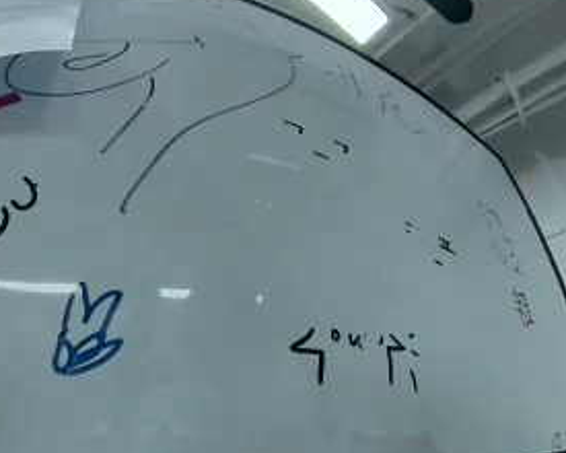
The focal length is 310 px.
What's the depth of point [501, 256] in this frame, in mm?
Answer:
approx. 343 millimeters
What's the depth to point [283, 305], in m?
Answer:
approx. 0.145 meters
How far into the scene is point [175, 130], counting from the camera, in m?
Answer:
approx. 0.188 meters
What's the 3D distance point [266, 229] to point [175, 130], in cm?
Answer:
approx. 8.4 centimeters
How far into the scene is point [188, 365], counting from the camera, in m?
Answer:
approx. 0.107 meters
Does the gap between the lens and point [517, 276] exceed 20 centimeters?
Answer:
yes
